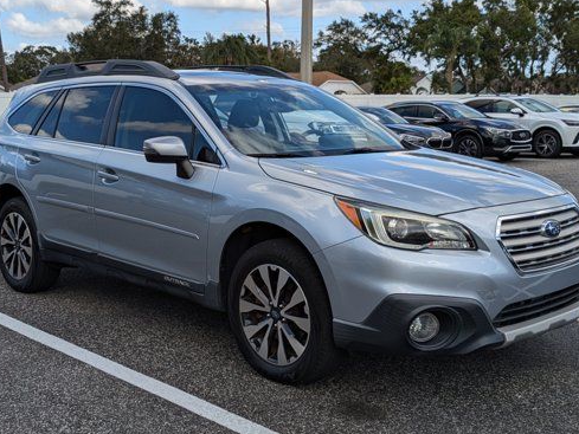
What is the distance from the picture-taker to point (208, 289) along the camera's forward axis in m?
4.47

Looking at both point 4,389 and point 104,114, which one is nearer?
point 4,389

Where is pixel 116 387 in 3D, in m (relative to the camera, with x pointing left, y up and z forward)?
(0.94, -0.93, 4.15)

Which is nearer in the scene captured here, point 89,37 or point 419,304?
point 419,304

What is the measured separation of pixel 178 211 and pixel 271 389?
3.94 feet

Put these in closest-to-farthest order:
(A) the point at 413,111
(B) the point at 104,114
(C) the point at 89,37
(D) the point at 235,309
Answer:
(D) the point at 235,309
(B) the point at 104,114
(A) the point at 413,111
(C) the point at 89,37

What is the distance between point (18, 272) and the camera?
6.06 m

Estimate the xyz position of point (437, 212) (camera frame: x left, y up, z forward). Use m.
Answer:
(-0.72, 0.02, 3.75)

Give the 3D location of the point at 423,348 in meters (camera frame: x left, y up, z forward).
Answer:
(-0.65, -0.64, 3.73)

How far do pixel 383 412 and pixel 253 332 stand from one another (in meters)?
0.84

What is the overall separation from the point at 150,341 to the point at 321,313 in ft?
5.03

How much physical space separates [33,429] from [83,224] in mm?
1954

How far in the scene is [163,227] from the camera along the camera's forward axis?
4.65 meters

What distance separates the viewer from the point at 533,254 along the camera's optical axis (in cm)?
391

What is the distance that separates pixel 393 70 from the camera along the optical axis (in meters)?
76.3

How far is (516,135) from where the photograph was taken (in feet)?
62.4

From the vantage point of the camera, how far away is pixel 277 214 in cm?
401

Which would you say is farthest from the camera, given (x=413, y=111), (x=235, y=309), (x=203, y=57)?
(x=203, y=57)

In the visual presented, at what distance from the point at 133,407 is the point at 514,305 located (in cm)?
198

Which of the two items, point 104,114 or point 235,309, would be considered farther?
point 104,114

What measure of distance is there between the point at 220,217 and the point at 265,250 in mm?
397

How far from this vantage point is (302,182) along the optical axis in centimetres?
403

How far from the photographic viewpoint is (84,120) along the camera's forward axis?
18.1 feet
